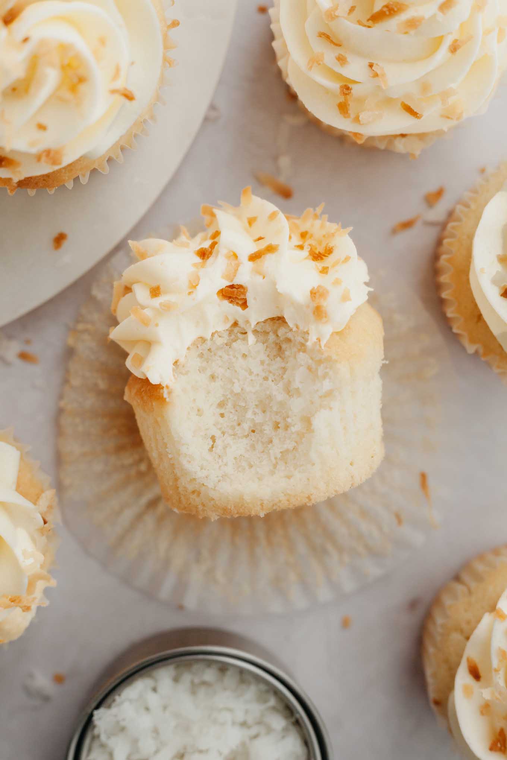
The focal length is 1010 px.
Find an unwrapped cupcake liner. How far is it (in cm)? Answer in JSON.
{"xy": [247, 543], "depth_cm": 28.0}
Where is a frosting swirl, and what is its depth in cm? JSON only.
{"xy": [236, 283], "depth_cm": 24.0}
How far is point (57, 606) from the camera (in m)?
0.283
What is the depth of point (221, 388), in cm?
25.2
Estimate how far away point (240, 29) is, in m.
0.274
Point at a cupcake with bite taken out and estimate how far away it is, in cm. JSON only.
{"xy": [252, 362], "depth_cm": 25.1}
